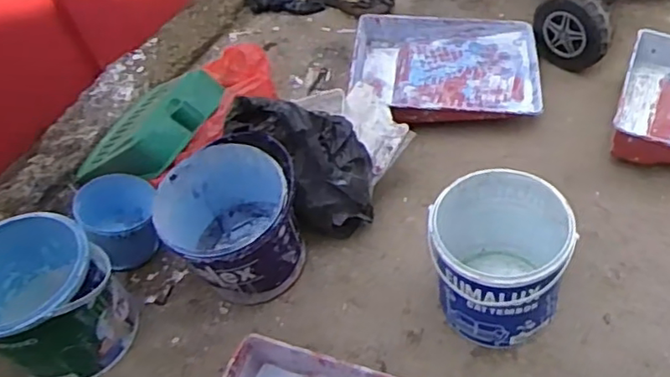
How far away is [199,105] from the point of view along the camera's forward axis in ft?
3.824

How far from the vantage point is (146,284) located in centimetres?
116.7

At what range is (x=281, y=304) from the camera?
1.031 metres

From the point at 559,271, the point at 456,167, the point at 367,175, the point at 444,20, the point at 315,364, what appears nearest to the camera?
the point at 559,271

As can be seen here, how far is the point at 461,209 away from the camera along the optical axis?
0.887m

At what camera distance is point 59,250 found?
42.66 inches

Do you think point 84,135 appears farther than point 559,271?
Yes

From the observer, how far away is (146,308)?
1084 mm

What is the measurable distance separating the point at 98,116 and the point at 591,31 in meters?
1.035

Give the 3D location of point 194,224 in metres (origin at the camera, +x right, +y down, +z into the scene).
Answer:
(-0.235, 0.063, 1.082)

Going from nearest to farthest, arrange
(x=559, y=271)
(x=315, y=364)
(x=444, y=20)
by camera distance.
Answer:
(x=559, y=271) < (x=315, y=364) < (x=444, y=20)

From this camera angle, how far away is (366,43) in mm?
1358

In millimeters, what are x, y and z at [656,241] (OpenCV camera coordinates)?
(529, 87, 949)

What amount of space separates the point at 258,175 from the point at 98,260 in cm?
28.6

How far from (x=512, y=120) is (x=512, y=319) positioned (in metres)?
0.504

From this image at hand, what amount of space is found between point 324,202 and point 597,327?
46.8cm

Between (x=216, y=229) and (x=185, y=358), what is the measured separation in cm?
23.3

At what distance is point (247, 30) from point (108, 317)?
30.87 inches

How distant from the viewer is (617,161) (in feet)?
3.512

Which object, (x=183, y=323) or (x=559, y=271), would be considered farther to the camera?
(x=183, y=323)

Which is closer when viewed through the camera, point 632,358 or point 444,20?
point 632,358

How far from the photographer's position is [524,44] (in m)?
1.255

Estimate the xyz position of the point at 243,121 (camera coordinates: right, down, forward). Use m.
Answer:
(-0.142, -0.105, 0.998)
